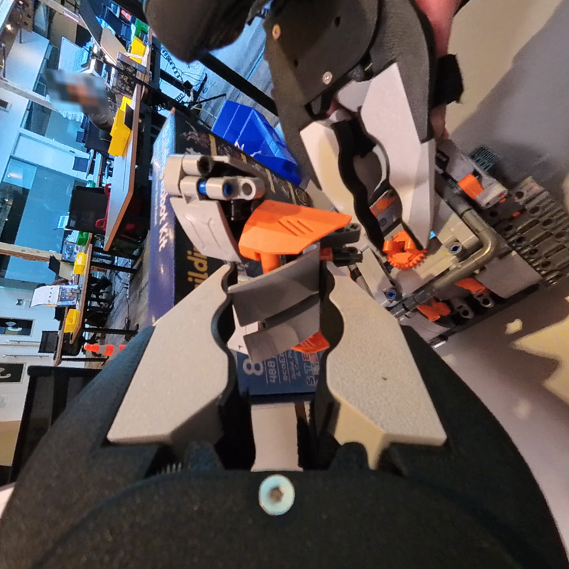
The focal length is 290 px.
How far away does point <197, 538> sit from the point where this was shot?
4.3 cm

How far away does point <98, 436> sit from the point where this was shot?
6.0 cm

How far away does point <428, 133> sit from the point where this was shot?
15.2 cm

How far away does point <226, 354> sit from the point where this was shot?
8.2 cm

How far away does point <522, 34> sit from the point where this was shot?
28.1 cm

